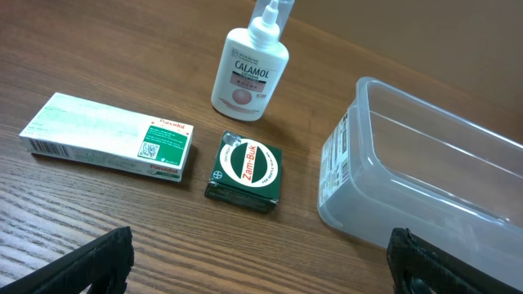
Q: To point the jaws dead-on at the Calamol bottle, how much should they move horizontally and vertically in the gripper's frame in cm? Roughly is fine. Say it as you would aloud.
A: Left: one centimetre and up: four centimetres.
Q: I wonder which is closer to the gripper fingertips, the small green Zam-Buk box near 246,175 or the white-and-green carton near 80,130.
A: The small green Zam-Buk box.
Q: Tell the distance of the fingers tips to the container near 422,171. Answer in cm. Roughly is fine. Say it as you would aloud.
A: Thirty-one centimetres.
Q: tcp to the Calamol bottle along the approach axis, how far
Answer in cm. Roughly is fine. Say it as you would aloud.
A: Eighteen centimetres.
